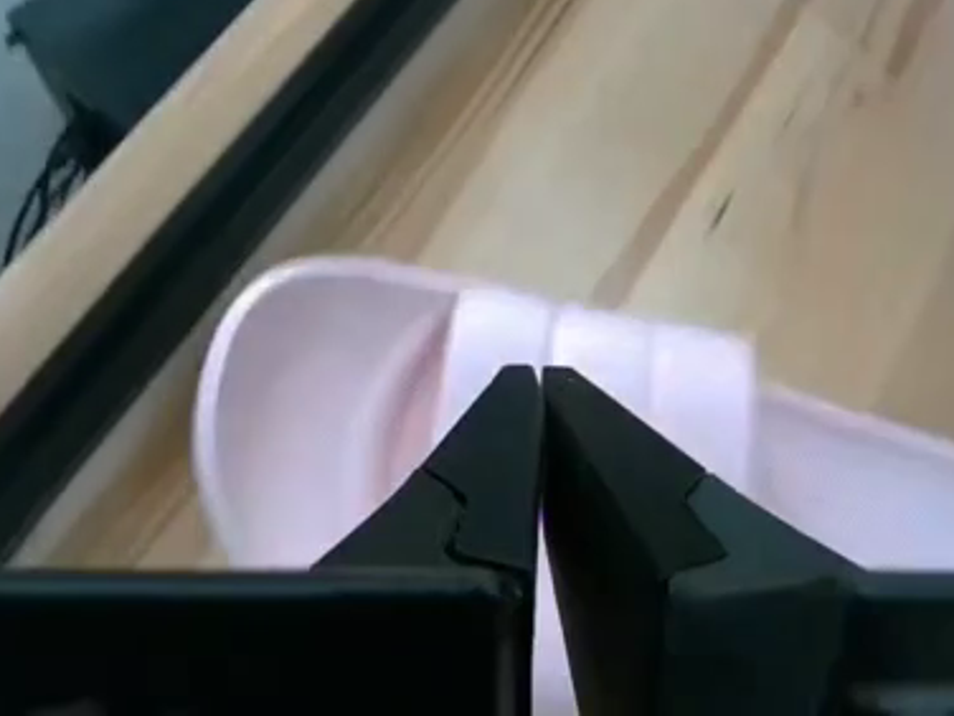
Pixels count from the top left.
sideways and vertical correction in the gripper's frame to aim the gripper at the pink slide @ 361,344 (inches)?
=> left: 1.5 and down: 1.3
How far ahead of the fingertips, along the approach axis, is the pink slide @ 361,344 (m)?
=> 0.088
